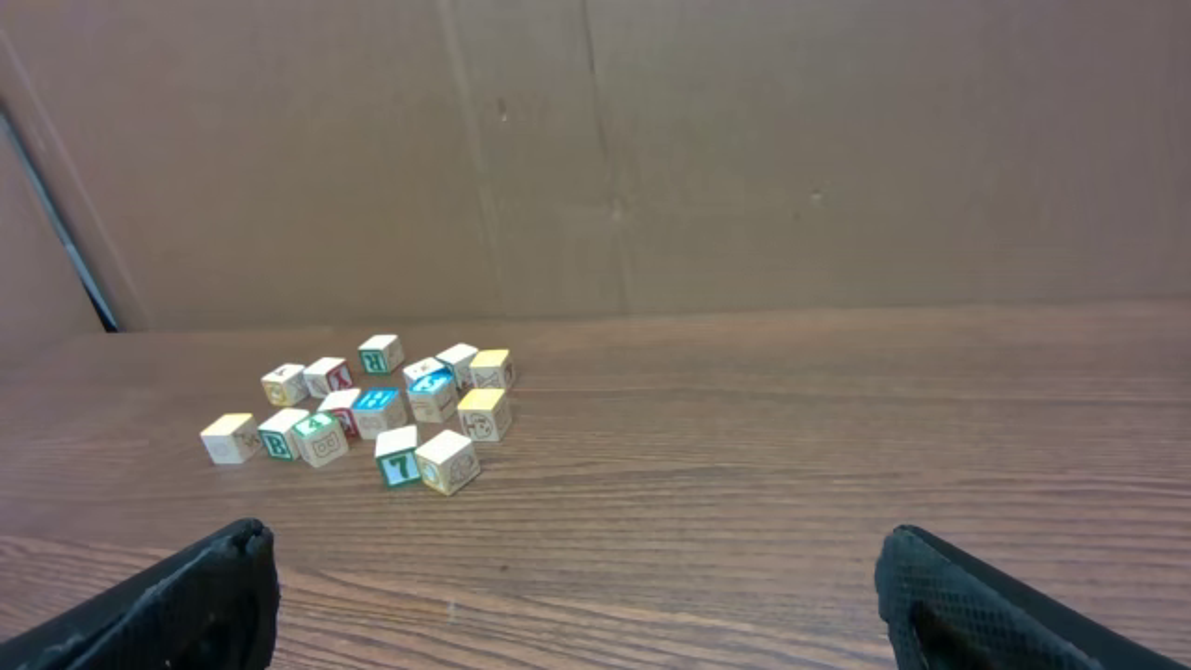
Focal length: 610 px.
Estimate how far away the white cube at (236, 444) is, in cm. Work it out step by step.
Real size ≈ 4.4 cm
Edge pixels: (221, 417), (245, 461)
Size in pixels = √((245 - 221)² + (461 - 417)²) = 50 px
Distance from the camera = focal length · real size / size in pixels = 610 · 4.4 / 50 = 53.7 cm
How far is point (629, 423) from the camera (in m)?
0.464
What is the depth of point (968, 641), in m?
0.076
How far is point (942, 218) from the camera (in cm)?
53.0
